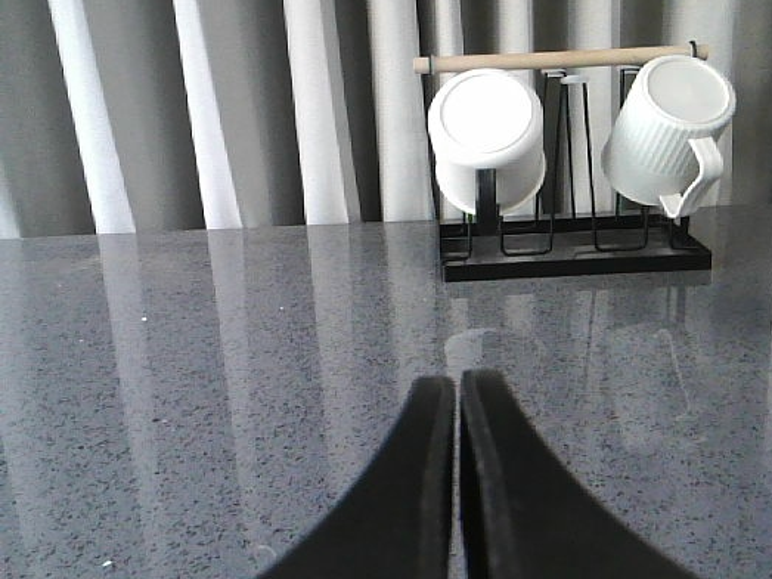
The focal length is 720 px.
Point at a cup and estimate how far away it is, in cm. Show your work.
Pixel: (660, 160)
Edges: (642, 203), (706, 63)
Apparent span = sqrt((706 - 642)^2 + (203 - 63)^2) = 154 px
True span: about 11.7 cm
Depth = focal length * true span / apparent span = 720 * 11.7 / 154 = 54.7 cm
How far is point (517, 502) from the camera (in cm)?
7.6
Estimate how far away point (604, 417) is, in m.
0.386
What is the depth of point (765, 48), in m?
0.789
